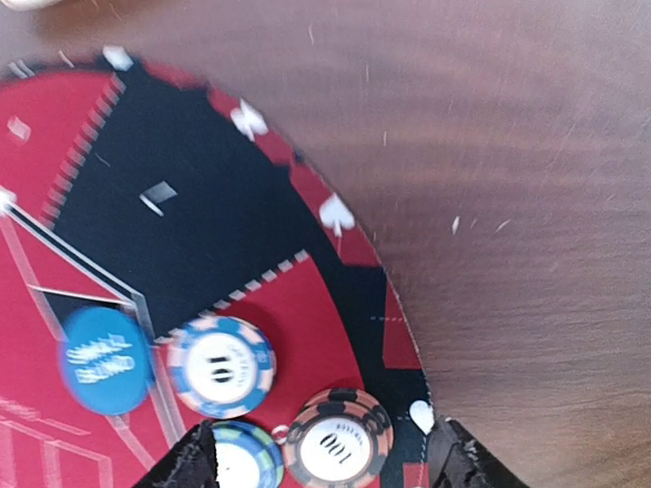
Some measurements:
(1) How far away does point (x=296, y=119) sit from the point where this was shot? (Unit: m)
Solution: 0.166
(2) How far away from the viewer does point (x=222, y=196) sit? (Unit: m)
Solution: 0.157
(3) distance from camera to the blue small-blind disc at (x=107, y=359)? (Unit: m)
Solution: 0.140
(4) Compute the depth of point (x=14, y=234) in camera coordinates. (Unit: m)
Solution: 0.155
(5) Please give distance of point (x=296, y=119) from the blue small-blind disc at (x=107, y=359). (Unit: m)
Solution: 0.138
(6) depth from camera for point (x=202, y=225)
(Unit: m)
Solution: 0.155
